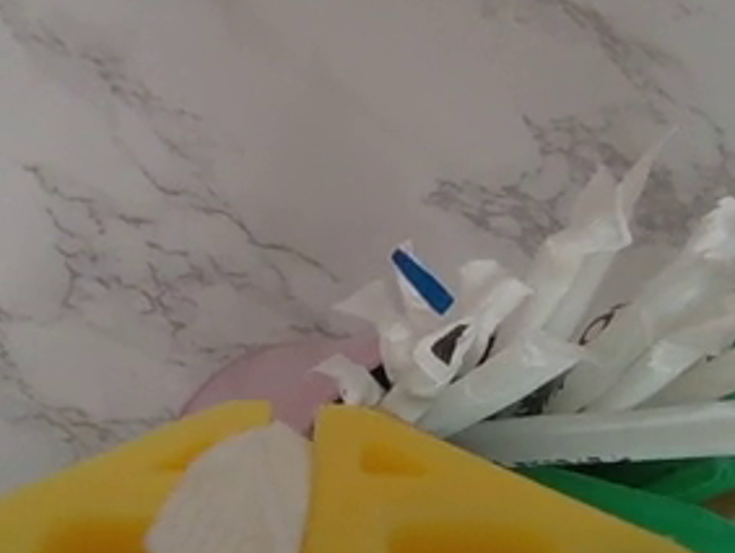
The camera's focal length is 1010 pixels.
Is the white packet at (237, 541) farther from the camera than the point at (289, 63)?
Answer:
No
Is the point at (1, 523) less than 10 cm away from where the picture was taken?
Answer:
Yes
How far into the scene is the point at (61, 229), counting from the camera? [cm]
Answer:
35.7 cm
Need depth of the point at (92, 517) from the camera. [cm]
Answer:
7.2 cm
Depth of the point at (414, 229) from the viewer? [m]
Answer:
0.400 m
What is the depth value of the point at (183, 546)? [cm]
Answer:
6.9 cm
